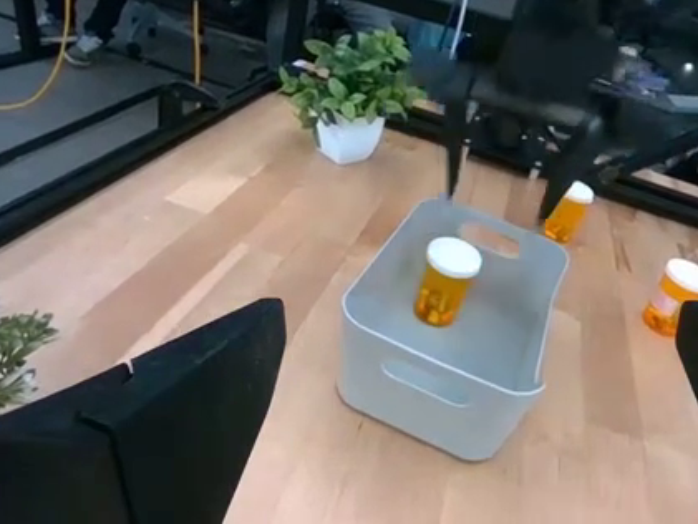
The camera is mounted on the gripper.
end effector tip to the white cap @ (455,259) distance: 330 millimetres
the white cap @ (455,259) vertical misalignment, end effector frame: 116 millimetres down
